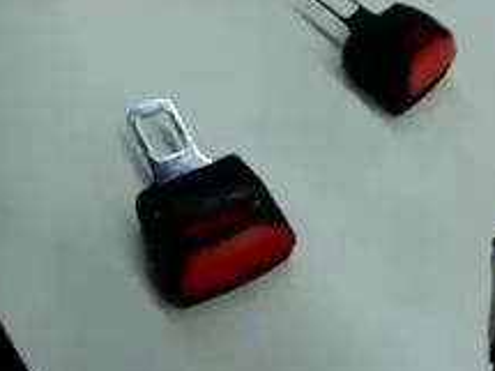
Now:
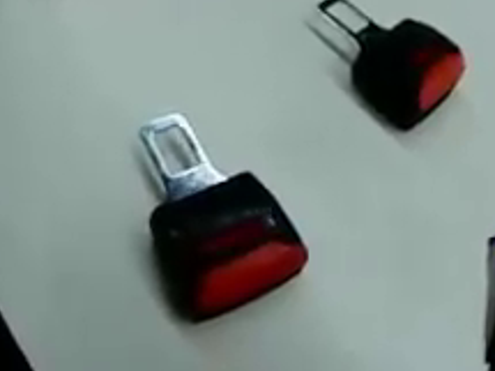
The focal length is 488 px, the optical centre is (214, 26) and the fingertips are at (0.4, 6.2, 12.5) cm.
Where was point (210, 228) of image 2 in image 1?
[197, 211]
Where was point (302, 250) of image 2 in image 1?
[290, 234]
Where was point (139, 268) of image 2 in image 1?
[126, 252]
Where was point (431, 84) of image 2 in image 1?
[422, 68]
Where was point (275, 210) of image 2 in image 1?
[261, 193]
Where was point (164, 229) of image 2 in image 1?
[149, 211]
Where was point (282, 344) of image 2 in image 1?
[271, 331]
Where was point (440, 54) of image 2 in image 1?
[431, 37]
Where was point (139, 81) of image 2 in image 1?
[129, 69]
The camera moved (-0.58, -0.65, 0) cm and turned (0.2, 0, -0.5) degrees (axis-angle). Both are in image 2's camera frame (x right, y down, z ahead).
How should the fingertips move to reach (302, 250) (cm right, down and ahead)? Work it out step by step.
Same point in image 1: (290, 234)
Lens distortion: too large to triangulate
Estimated depth ≈ 17.1 cm
Right of the camera ≈ 3.4 cm
Down from the camera ≈ 8.6 cm
From the fingertips = (right, down, depth) - fingertips = (3.4, 8.6, 17.1) - (0.4, 6.2, 12.5) = (3.0, 2.4, 4.6) cm
If I closed now, would that point be between the fingertips? no
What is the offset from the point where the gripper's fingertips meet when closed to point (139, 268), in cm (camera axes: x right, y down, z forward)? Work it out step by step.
Same point in image 1: (126, 252)
Lens distortion: noticeable, but triangulation still works here
With the camera's turn undone = (126, 252) rotated by (-0.2, 0, 0.5) degrees = (124, 253)
Shift in x = 124 - 139 = -15 px
Pixels from centre = 124 - 214 = -90 px
Depth = (focal length * move right - pixels from centre * move ahead) / shift = (488 * (-0.58) - (-90) * 0) / (-15) = (-283.04 - 0) / (-15) = -283.04 / (-15) = 18.9 cm
Right of the camera ≈ -3.2 cm
Down from the camera ≈ 10.4 cm
From the fingertips = (right, down, depth) - fingertips = (-3.2, 10.4, 18.9) - (0.4, 6.2, 12.5) = (-3.6, 4.2, 6.4) cm
If I closed now, would that point be between the fingertips? no
